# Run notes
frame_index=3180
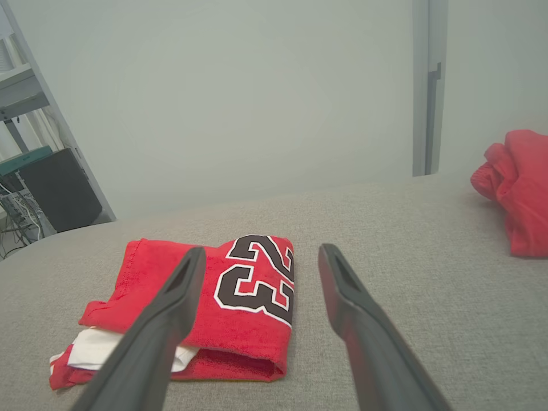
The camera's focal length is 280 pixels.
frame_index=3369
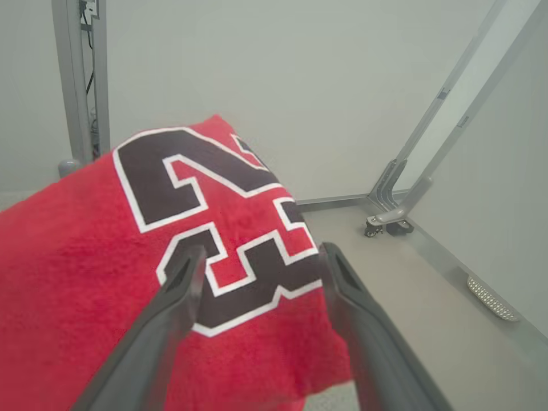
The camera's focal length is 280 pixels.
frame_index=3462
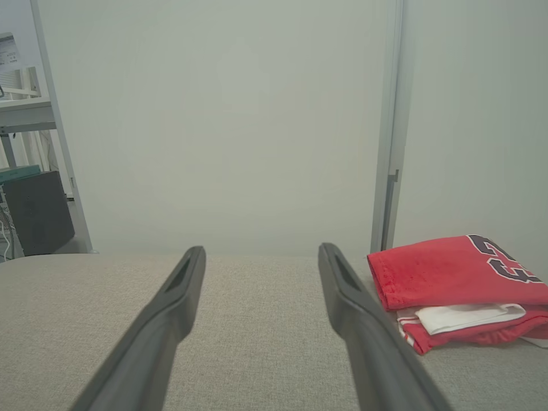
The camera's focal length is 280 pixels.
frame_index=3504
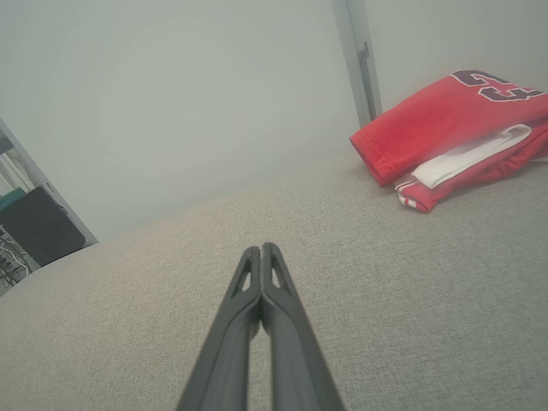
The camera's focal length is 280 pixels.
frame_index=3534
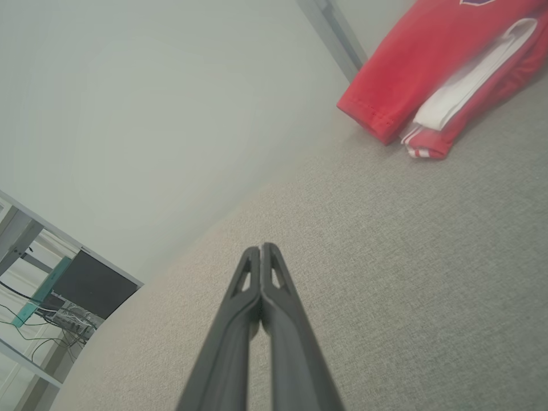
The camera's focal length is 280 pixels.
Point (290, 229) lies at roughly 336 mm from the camera.
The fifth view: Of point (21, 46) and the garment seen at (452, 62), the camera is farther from point (21, 46).
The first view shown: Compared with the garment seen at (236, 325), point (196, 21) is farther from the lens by 482 mm.
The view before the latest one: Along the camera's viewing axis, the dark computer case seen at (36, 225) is 1522 mm out.
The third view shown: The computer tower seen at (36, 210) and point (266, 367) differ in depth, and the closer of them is point (266, 367).
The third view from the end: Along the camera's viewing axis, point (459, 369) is 282 mm out.
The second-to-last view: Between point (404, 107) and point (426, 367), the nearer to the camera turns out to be point (426, 367).
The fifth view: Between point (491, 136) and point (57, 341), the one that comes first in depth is point (491, 136).
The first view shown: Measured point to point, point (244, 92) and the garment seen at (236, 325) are 659 mm apart.
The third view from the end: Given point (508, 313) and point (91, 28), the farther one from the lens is point (91, 28).
